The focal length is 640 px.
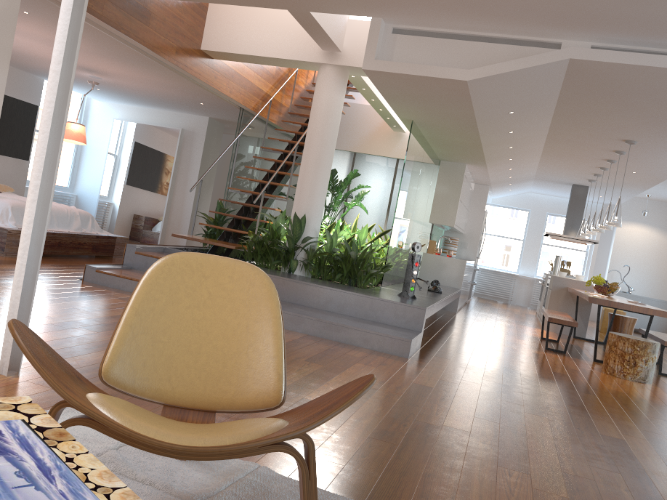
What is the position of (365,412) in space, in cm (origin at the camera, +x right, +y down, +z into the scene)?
(17, 84, 335)

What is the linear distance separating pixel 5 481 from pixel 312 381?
124 inches

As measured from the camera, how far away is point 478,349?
20.9ft

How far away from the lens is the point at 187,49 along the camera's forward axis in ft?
22.2

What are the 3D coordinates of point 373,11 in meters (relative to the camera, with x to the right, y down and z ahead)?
(0.33, -1.94, 5.24)

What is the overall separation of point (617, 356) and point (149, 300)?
5.51 m

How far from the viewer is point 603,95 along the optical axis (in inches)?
229

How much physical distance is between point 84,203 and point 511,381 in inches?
337

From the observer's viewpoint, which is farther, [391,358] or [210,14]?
[210,14]

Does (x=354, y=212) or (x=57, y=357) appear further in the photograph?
(x=354, y=212)

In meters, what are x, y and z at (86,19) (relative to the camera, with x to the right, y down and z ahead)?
(-2.13, -1.99, 5.48)

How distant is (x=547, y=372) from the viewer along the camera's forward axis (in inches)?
228

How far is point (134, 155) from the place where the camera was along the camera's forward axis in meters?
10.8

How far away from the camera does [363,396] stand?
12.0ft

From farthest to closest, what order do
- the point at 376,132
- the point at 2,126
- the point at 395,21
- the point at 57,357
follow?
the point at 376,132
the point at 2,126
the point at 395,21
the point at 57,357

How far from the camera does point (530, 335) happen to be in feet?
28.4

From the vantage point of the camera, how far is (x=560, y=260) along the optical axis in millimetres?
11511

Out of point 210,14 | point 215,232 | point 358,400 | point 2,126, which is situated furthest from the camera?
point 2,126

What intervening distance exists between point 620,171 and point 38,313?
8.30m

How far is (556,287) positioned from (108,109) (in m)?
7.93

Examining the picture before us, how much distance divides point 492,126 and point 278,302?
18.0ft

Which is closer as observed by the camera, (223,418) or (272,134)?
(223,418)

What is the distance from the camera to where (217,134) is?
1094 centimetres
